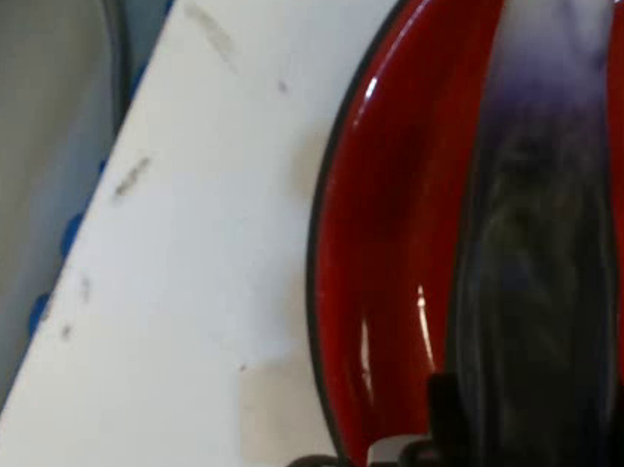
lens-to-dark purple eggplant located at 540,297 distance (inches) = 6.0
the spot at pixel 220,101 range from camera (inches) = 11.8
farther of the spot at pixel 214,239 and the spot at pixel 485,5 = spot at pixel 214,239
